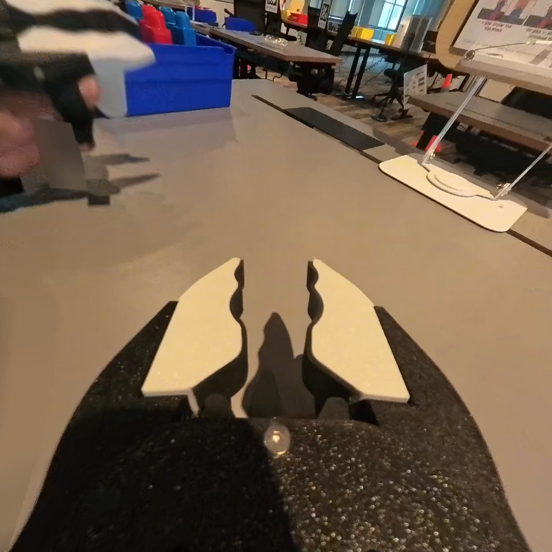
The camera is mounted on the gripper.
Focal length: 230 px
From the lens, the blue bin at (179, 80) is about 0.444 metres away.
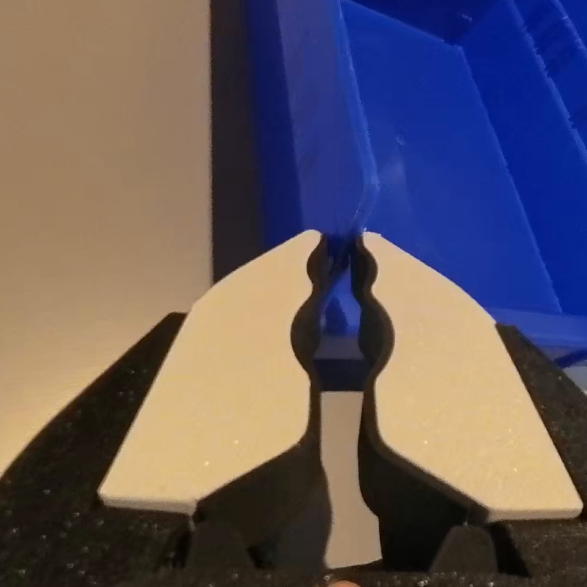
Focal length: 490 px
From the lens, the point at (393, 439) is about 0.070 metres away.
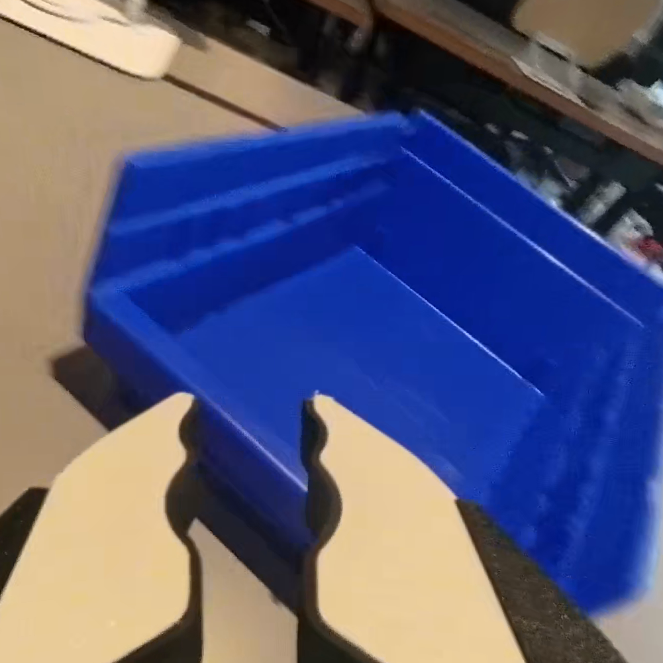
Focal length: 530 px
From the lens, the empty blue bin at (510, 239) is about 0.418 metres away.
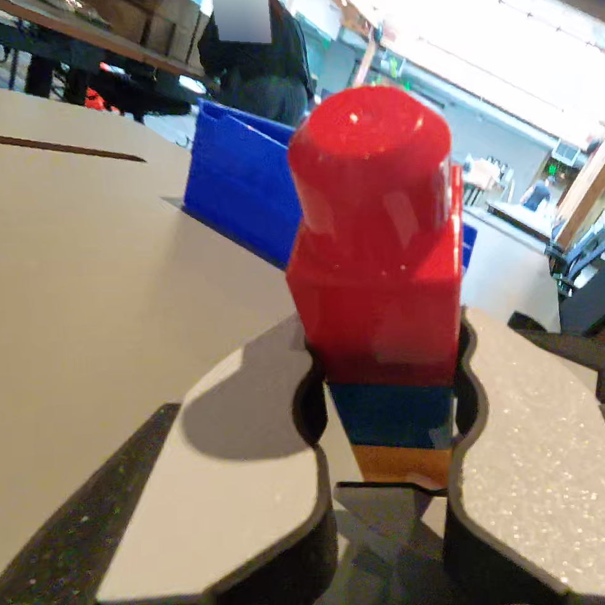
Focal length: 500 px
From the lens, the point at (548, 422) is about 0.082 metres away.
